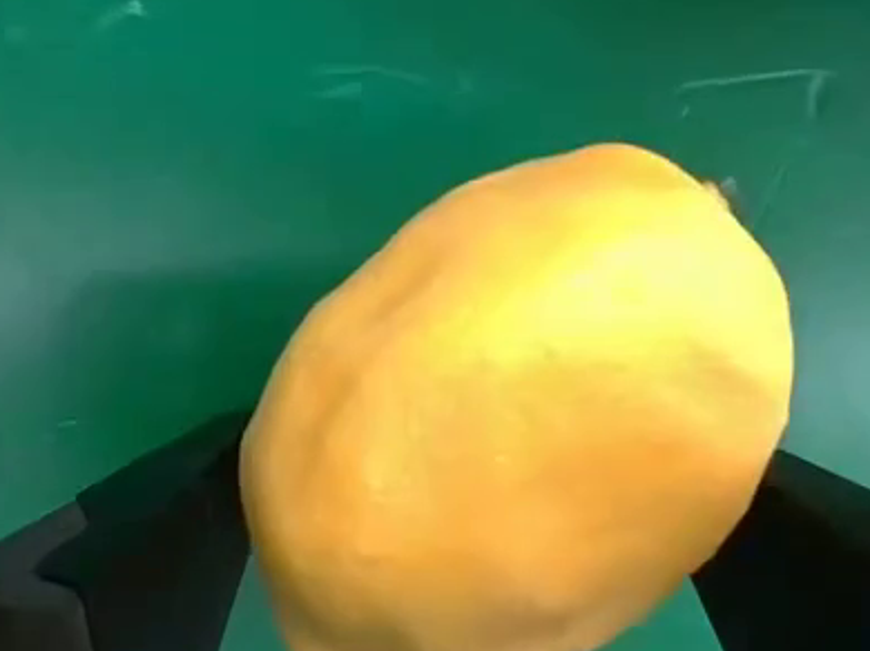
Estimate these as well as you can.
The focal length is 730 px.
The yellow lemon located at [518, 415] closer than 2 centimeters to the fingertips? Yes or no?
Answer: no
